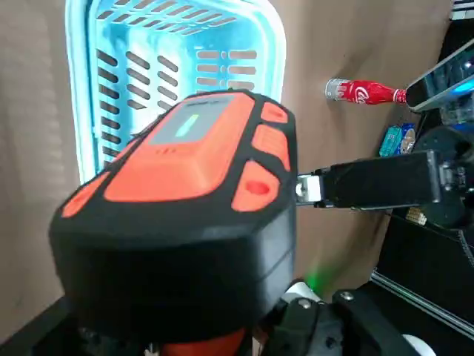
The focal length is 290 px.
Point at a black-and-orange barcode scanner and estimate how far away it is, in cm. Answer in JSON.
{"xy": [173, 245], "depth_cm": 5.6}
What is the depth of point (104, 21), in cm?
36.3
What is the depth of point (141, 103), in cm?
43.4
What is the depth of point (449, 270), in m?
1.17
